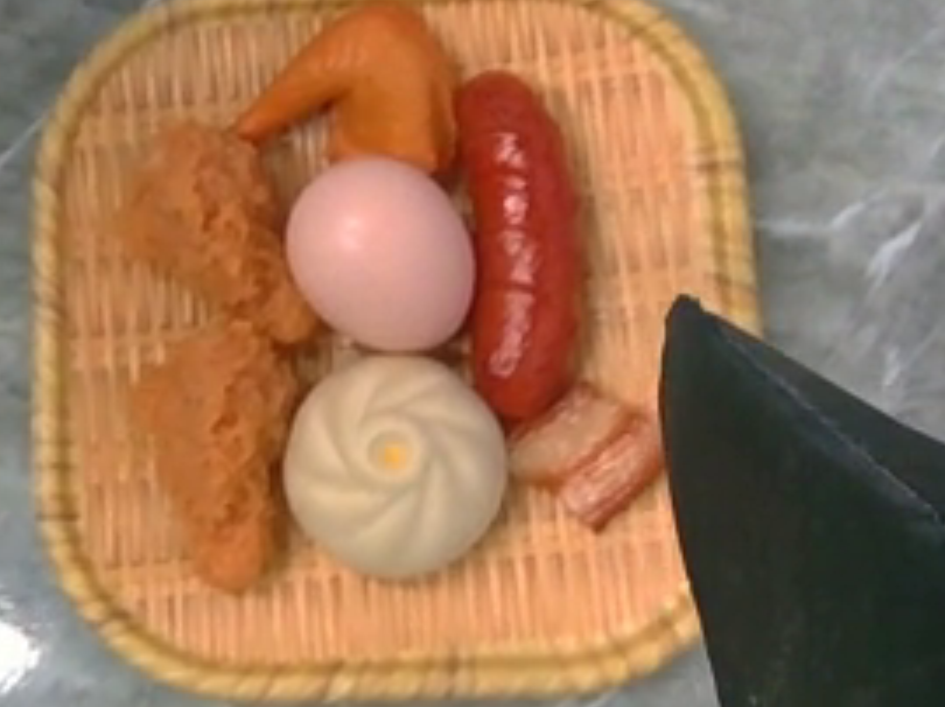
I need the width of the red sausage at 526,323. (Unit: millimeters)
27 millimeters

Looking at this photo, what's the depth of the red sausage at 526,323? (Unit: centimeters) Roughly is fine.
37 centimeters

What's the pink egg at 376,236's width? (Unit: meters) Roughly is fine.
0.05 meters

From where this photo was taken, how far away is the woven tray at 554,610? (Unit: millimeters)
370 millimeters

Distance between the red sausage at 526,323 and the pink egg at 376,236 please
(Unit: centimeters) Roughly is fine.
5 centimeters

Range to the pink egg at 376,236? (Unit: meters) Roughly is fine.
0.36 meters

